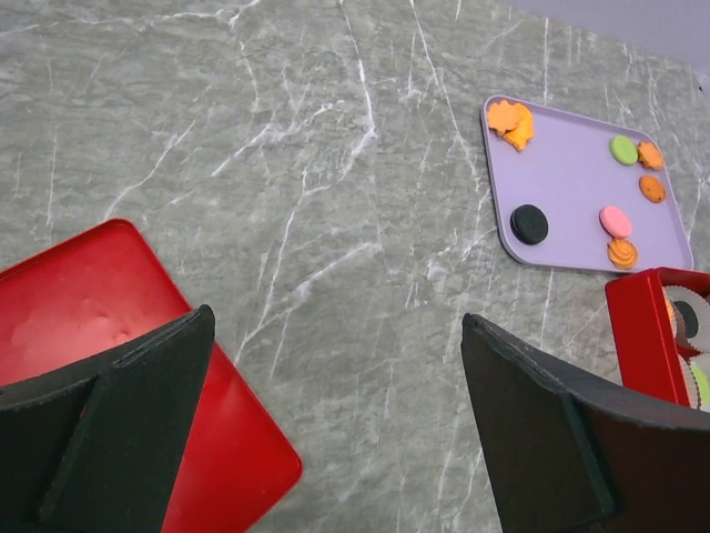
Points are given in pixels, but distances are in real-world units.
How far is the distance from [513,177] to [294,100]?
266 millimetres

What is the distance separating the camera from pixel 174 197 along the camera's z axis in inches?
14.49

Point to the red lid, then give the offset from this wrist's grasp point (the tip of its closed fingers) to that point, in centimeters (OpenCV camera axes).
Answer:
[90, 311], offset (-18.9, 1.3, 16.9)

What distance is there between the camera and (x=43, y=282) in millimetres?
314

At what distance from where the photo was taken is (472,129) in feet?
1.694

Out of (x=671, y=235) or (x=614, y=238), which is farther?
(x=671, y=235)

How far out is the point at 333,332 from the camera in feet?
1.247

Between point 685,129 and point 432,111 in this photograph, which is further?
point 685,129

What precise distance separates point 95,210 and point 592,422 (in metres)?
0.374

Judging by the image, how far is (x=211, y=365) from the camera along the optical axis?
0.334 m

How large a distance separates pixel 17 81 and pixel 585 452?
460 millimetres

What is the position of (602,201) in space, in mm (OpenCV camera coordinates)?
(322, -87, 555)

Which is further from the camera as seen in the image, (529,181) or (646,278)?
(529,181)

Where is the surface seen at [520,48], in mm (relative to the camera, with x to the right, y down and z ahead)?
(234, -308, 600)

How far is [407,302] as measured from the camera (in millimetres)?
414

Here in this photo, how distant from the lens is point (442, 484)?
1.218 ft

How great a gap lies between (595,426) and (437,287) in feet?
1.202

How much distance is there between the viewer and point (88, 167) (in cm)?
35.1
